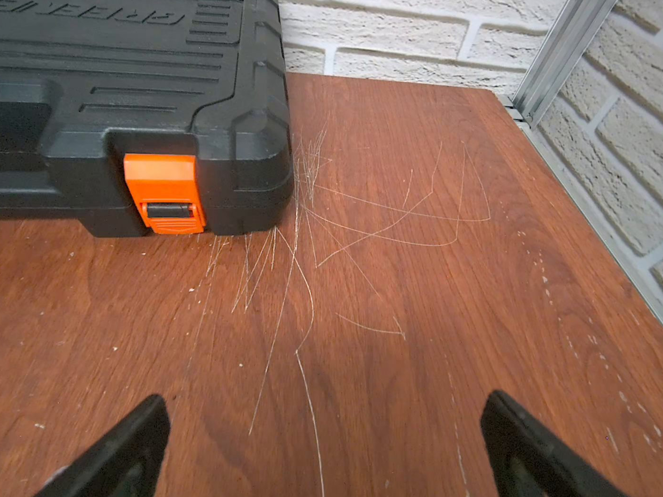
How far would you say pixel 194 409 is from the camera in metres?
0.157

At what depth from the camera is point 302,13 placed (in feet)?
1.088

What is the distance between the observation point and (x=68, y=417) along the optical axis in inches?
5.87

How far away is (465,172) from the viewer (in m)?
0.290

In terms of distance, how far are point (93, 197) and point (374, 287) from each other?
0.166m

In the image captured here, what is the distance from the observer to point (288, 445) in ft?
0.504

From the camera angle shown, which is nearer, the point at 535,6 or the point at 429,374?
the point at 429,374

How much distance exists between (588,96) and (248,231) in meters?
0.369

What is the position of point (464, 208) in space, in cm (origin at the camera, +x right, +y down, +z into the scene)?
(10.9, -3.1, 26.2)

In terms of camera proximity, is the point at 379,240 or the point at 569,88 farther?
the point at 569,88

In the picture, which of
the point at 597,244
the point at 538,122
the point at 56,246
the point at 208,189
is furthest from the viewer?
the point at 538,122

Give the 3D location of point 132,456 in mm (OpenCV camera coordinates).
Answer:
(-45, 44, 75)

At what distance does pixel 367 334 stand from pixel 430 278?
60mm

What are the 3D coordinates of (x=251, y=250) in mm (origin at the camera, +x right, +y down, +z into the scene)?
(-53, 0, 210)

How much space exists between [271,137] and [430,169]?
17.0cm

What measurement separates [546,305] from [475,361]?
72 mm

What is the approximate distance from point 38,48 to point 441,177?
0.293 m

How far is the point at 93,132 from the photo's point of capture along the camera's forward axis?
0.481ft

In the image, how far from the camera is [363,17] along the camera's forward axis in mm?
342

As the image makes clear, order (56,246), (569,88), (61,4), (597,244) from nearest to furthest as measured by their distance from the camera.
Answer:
(56,246) → (61,4) → (597,244) → (569,88)

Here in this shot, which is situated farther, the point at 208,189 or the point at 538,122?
the point at 538,122

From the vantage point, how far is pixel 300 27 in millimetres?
342

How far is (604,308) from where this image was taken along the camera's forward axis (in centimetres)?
22.5
